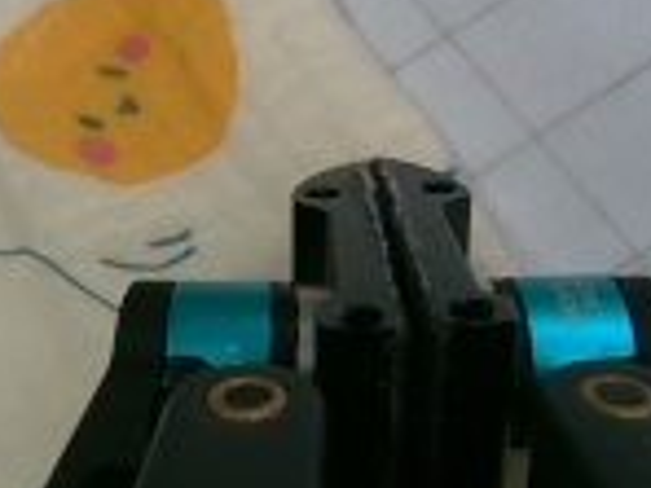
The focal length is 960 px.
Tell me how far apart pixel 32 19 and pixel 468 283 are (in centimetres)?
9.1

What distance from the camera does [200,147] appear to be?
127 mm

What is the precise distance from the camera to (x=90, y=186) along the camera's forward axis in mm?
126

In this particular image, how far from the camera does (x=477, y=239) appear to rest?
0.116m

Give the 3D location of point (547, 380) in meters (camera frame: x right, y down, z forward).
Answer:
(0.016, 0.010, 0.073)

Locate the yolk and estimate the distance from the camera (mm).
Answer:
(112, 76), 134 mm

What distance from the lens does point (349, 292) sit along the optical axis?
0.261 ft

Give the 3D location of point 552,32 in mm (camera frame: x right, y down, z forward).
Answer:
(29, -28, 125)

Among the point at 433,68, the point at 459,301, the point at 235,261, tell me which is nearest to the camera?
the point at 459,301

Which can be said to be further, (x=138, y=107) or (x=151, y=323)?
(x=138, y=107)

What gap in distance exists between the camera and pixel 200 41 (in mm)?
132

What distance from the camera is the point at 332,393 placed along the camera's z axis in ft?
0.249

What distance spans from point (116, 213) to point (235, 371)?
0.185 feet

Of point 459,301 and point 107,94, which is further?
point 107,94

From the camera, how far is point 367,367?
2.95 inches

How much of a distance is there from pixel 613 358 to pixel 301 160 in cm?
5.3

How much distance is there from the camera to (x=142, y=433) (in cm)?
7.6

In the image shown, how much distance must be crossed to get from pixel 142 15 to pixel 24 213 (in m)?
0.034
